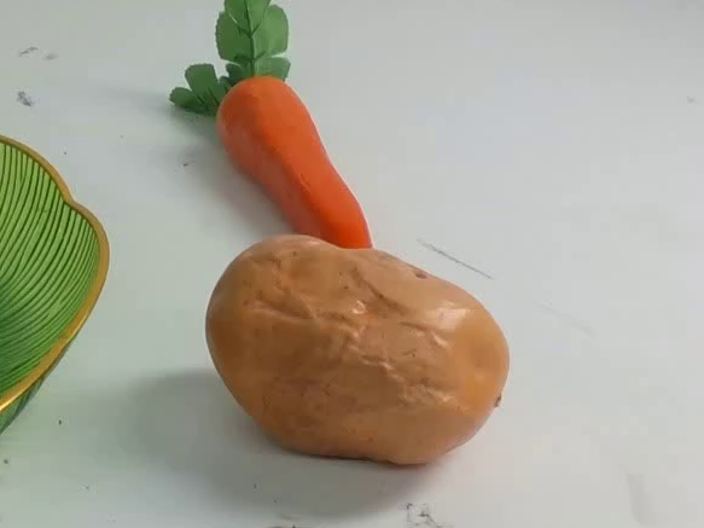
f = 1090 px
Can you tell if point (x=618, y=373) is more than 0.3 m away from the camera?
=> Yep.
Check whether point (x=199, y=444) lies at a greater depth than point (x=618, y=126).
=> Nope.
Given point (x=360, y=75) and point (x=582, y=394), return the one closer to the camera.
=> point (x=582, y=394)
I'd like the distance from the camera to point (x=458, y=35). (in m) Digits only.
=> 0.675
What is the depth value of point (x=414, y=42), in m? Digits only.
=> 0.661
